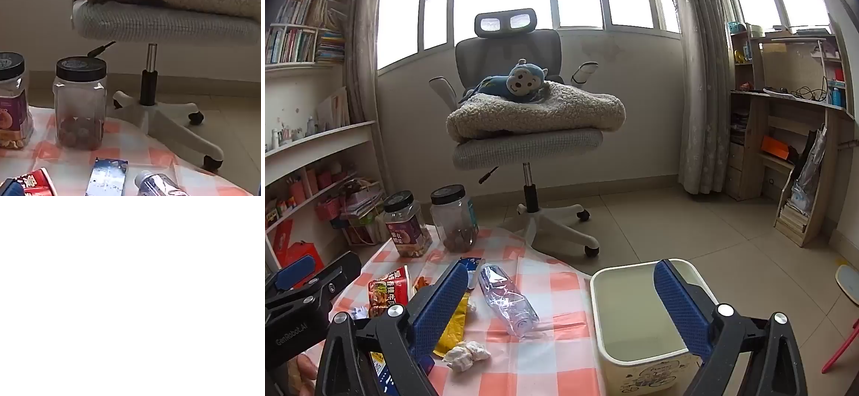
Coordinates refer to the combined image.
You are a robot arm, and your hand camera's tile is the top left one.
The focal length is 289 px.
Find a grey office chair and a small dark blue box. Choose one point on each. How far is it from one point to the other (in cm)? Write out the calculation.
Grey office chair: pixel (162, 16), depth ≈ 58.9 cm
Small dark blue box: pixel (107, 174), depth ≈ 45.3 cm
Offset in the image plane ≈ 31.2 cm
Depth offset = 58.9 - 45.3 = 13.6 cm
Distance = √(offset in the image plane² + depth offset²) = √(31.2² + 13.6²) = 34.0 cm
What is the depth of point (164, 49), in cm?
140.0
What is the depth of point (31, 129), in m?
0.569
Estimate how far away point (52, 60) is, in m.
1.354
